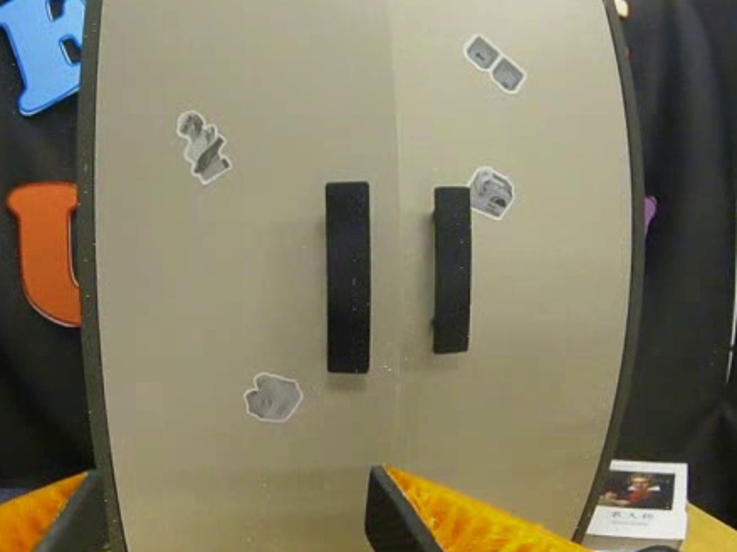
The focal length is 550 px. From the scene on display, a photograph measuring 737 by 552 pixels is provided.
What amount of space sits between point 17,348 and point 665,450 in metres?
1.461

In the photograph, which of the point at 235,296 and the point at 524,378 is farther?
the point at 524,378

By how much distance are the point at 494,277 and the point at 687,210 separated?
2.957ft

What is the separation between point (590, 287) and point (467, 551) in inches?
14.87

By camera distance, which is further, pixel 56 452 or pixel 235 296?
pixel 56 452

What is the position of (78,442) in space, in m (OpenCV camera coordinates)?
(-0.589, 0.416, 0.965)

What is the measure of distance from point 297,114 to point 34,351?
34.67 inches

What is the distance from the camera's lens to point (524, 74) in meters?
0.395

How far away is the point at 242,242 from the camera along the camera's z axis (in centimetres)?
36.8

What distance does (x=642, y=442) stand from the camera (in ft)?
3.505

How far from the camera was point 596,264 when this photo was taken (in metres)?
0.442

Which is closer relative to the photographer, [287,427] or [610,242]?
[287,427]

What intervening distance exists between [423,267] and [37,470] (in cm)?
105.6

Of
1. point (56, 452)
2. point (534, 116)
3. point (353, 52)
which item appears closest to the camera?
point (353, 52)

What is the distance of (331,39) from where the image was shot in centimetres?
33.8

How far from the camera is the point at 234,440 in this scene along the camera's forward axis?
1.278ft

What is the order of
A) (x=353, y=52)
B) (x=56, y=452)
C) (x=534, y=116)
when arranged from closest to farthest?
(x=353, y=52)
(x=534, y=116)
(x=56, y=452)

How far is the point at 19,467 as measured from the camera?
92.6 centimetres

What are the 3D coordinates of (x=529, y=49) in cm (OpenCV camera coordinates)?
(14.3, -20.4, 39.5)

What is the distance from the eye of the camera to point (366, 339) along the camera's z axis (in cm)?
36.0

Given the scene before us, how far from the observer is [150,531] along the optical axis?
0.416 m

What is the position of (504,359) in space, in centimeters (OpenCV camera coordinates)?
(11.3, 7.7, 42.5)

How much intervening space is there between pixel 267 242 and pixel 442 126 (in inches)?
6.25
